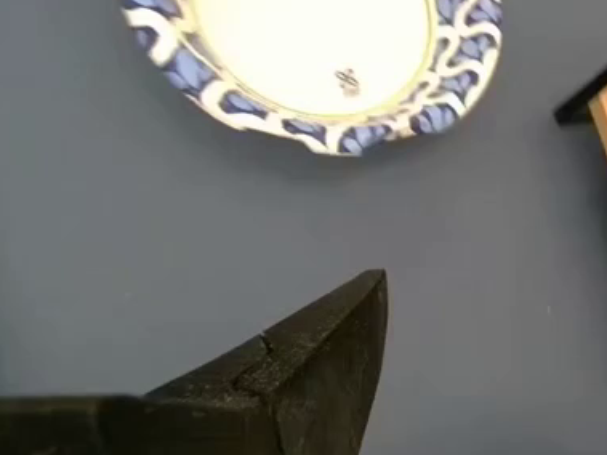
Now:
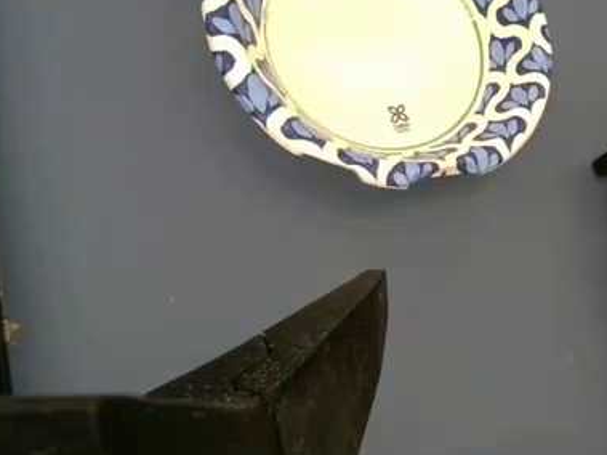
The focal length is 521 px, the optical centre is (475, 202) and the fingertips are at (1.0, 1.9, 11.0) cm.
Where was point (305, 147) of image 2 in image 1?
[247, 120]
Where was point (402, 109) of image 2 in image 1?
[351, 73]
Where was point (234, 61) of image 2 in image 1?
[158, 36]
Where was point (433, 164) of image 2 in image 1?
[385, 126]
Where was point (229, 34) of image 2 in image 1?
[149, 7]
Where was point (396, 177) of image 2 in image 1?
[347, 143]
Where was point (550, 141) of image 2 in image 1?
[506, 91]
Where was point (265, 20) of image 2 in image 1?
out of view
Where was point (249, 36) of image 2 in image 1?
[172, 7]
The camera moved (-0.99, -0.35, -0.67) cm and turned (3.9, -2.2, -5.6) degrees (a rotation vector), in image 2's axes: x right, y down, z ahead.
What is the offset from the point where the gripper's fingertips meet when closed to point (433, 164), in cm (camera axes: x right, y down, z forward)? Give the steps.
In image 1: (385, 126)
Lens distortion: small
Corrected for the turn = (385, 126) rotated by (-3.9, 2.2, 5.6) degrees = (412, 155)
Shift in x = 412 - 433 = -21 px
Pixels from centre = 412 - 475 = -63 px
Depth = (focal length × move right - pixels from centre × move ahead) / shift = (521 × (-0.99) - (-63) × (-0.67)) / (-21) = (-515.79 - 42.21) / (-21) = -558 / (-21) = 26.6 cm
Right of the camera = (x - centre x) × depth / focal length = (433 - 475) × 26.6 / 521 = -2.1 cm
Down from the camera = (y - centre y) × depth / focal length = (164 - 202) × 26.6 / 521 = -1.9 cm
From the fingertips = (right, down, depth) - fingertips = (-2.1, -1.9, 26.6) - (1.0, 1.9, 11.0) = (-3.1, -3.8, 15.6) cm
Would the fingertips close on that exact spot? no
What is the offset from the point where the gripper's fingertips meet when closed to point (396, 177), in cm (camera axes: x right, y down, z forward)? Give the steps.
In image 1: (347, 143)
Lens distortion: small
Corrected for the turn = (347, 143) rotated by (-3.9, 2.2, 5.6) degrees = (373, 168)
Shift in x = 373 - 396 = -23 px
Pixels from centre = 373 - 475 = -102 px
Depth = (focal length × move right - pixels from centre × move ahead) / shift = (521 × (-0.99) - (-102) × (-0.67)) / (-23) = (-515.79 - 68.34) / (-23) = -584.13 / (-23) = 25.4 cm
Right of the camera = (x - centre x) × depth / focal length = (396 - 475) × 25.4 / 521 = -3.9 cm
Down from the camera = (y - centre y) × depth / focal length = (177 - 202) × 25.4 / 521 = -1.2 cm
From the fingertips = (right, down, depth) - fingertips = (-3.9, -1.2, 25.4) - (1.0, 1.9, 11.0) = (-4.9, -3.1, 14.4) cm
Would the fingertips close on that exact spot? no
